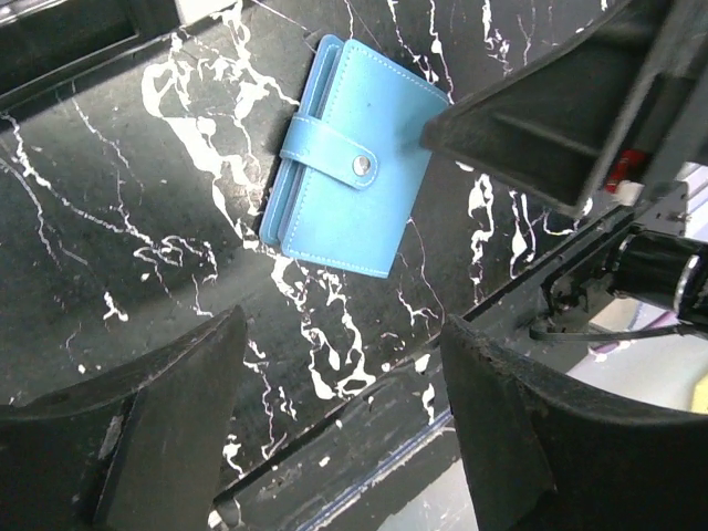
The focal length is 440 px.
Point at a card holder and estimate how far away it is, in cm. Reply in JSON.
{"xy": [355, 160], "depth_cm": 20.9}
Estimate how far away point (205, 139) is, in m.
0.194
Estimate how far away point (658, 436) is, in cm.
4.6
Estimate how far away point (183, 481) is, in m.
0.097
